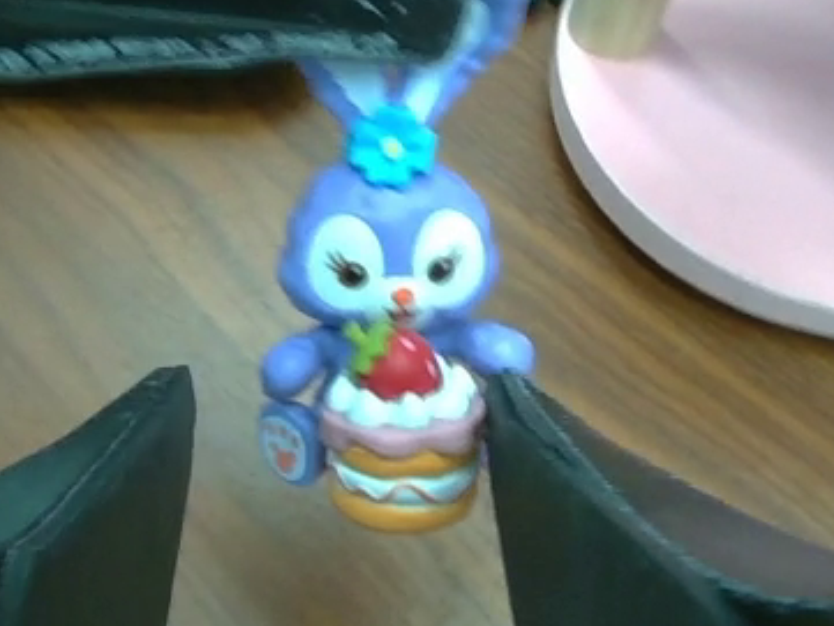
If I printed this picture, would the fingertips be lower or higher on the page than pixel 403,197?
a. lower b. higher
a

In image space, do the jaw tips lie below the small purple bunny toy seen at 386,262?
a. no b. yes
b

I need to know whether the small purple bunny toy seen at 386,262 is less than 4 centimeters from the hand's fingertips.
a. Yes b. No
a

